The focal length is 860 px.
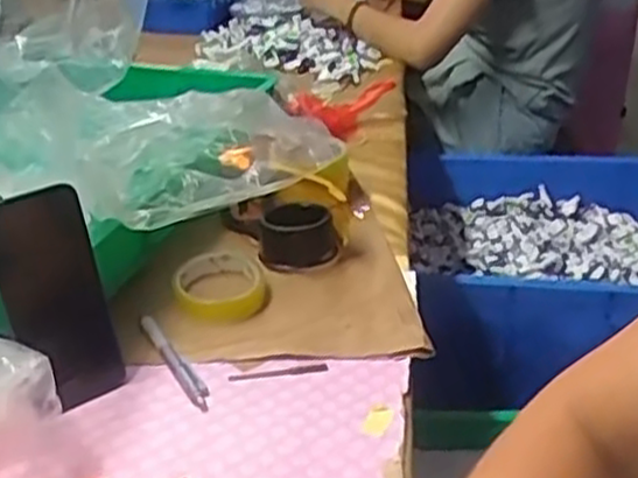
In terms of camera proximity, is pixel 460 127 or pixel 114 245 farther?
pixel 460 127

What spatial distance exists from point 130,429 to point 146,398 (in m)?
0.039

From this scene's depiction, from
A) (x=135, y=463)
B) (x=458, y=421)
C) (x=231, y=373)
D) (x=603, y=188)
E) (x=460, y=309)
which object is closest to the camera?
(x=135, y=463)

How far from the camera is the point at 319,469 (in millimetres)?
594

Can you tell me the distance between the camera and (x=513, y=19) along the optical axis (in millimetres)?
1697

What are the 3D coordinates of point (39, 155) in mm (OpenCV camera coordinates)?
(-270, -80, 818)

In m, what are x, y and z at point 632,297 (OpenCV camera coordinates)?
(0.438, 0.082, 1.203)

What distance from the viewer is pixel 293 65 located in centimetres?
155.9

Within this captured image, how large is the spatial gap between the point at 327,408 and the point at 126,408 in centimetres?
15.4

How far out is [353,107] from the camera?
126.2 cm

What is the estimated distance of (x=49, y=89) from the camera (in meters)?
0.921

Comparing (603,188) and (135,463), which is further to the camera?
(603,188)

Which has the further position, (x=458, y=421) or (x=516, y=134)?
(x=516, y=134)

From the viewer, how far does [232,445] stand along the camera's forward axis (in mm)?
615

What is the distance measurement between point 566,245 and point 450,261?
0.241m

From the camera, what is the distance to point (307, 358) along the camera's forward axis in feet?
2.327

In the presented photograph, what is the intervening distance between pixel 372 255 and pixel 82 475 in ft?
1.250

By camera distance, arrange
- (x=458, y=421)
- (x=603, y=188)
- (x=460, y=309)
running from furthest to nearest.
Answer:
(x=603, y=188)
(x=460, y=309)
(x=458, y=421)

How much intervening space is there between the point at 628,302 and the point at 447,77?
78.4 centimetres

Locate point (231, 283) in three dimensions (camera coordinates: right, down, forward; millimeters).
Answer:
(-86, 44, 843)

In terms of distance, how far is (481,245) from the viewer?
145.0 centimetres

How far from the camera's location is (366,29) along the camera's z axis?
1.695m

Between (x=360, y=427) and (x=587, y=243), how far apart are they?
1002mm
